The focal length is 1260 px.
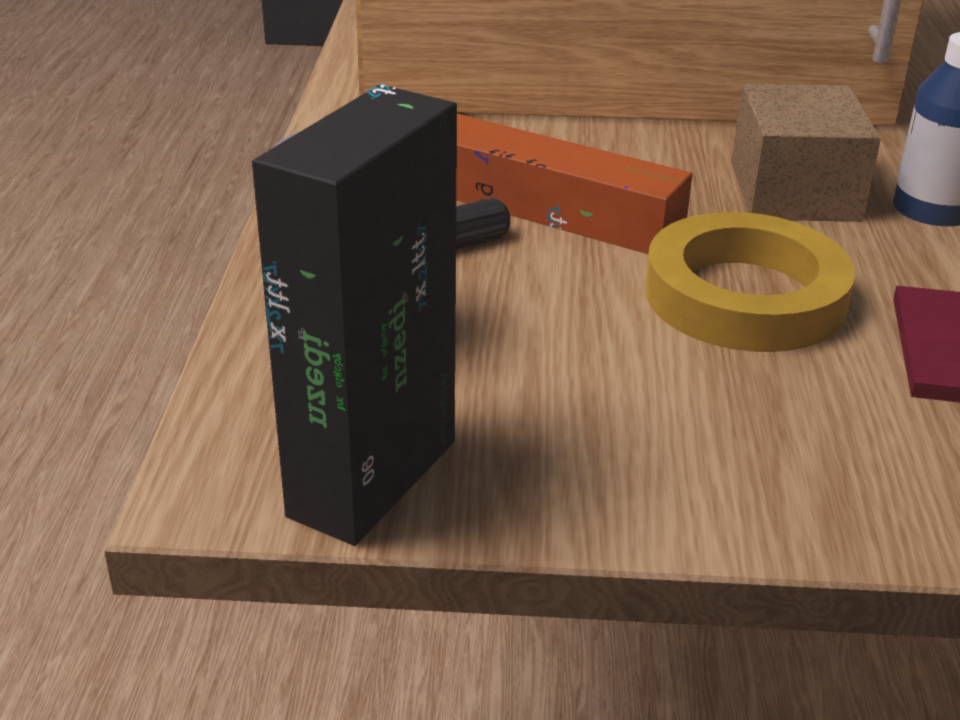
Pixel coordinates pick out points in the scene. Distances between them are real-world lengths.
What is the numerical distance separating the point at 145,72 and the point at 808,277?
7.506 feet

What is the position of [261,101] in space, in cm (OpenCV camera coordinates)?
(-45.5, -53.8, 262.4)

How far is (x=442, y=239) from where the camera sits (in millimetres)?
534

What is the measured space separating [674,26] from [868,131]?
177 mm

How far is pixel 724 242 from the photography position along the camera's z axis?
747 millimetres

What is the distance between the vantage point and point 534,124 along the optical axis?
91.7cm

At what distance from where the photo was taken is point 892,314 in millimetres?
711

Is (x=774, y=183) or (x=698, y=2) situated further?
(x=698, y=2)

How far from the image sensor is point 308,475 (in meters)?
0.54

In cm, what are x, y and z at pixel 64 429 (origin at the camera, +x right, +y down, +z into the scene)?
(-56.1, 9.4, 170.3)

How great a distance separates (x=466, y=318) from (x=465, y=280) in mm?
41

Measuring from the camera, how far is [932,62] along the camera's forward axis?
1.03 metres

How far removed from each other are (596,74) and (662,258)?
0.25 m

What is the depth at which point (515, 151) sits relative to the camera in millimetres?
786

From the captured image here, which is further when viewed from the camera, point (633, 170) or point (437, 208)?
point (633, 170)

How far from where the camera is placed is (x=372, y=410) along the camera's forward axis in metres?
0.52

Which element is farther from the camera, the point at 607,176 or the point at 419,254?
the point at 607,176
